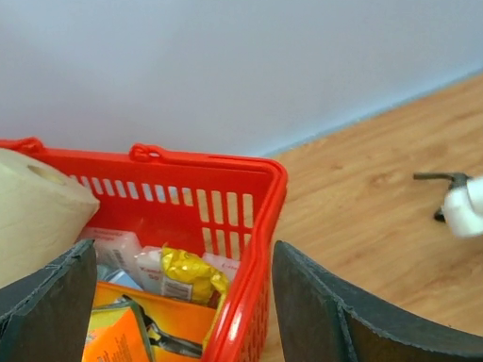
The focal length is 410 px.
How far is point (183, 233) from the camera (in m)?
0.442
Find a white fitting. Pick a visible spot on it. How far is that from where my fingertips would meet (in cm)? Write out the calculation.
Where the fingertips would meet: pixel (183, 248), depth ≈ 14.9 cm
White fitting: pixel (470, 224), depth ≈ 37.0 cm
Forward = object depth - fingertip depth = 37.0 - 14.9 = 22.1 cm
Right of the fingertips ≈ 26.1 cm
Down from the fingertips ≈ 0.5 cm
Straight-line distance = sqrt(forward^2 + right^2 + down^2) = sqrt(22.1^2 + 26.1^2 + 0.5^2) = 34.2 cm
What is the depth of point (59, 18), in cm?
53.7
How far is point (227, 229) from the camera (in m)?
0.407
